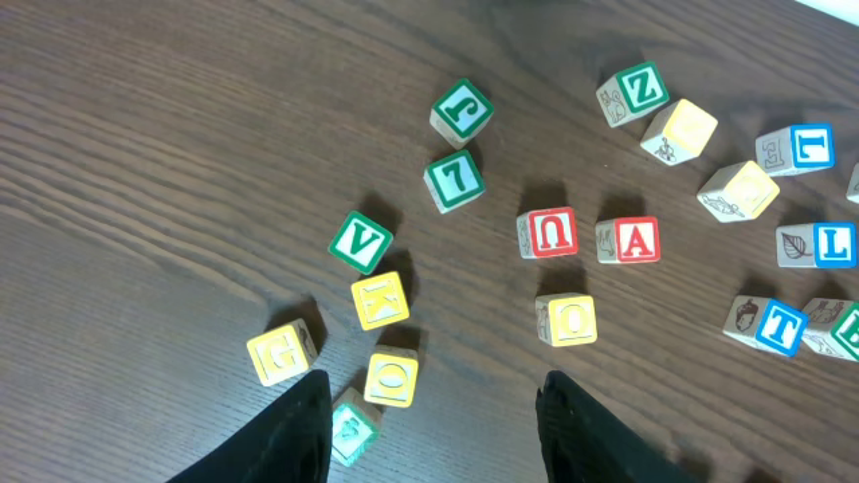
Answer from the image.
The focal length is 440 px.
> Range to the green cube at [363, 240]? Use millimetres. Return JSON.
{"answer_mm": 271}
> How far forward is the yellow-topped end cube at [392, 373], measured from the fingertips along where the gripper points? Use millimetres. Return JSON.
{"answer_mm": 135}
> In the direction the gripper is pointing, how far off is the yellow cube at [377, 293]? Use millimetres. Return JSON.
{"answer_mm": 158}
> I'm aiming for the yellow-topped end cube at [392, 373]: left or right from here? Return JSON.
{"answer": "left"}
